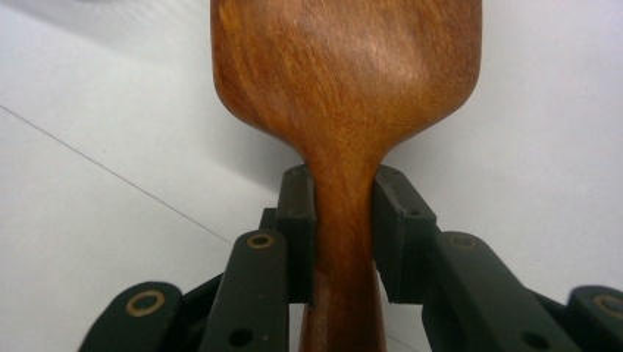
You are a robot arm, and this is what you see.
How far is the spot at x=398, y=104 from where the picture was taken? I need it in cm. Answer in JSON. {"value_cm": 7.8}
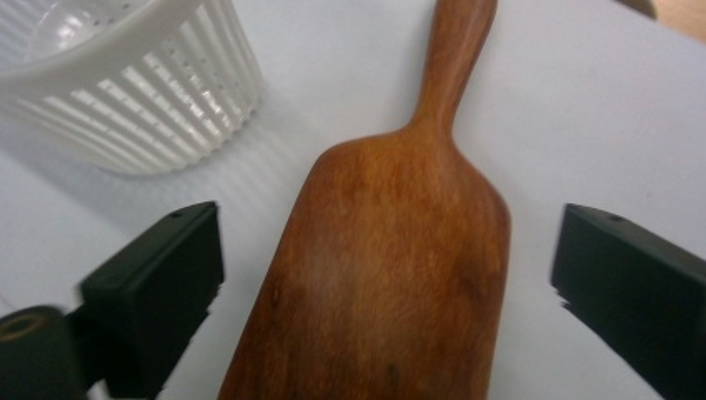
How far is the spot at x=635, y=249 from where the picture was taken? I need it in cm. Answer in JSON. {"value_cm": 6.9}
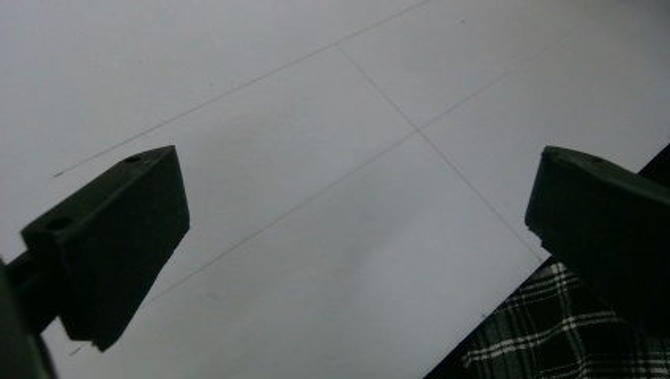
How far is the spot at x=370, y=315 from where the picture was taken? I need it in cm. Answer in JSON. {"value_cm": 17.7}
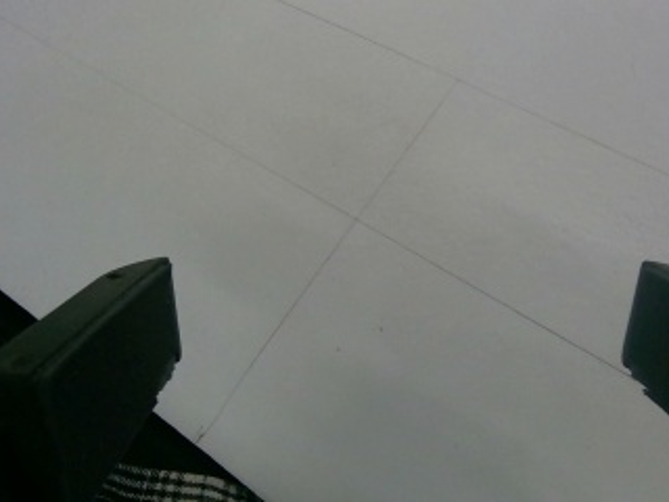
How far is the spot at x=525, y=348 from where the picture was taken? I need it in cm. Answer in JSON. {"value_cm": 17.6}
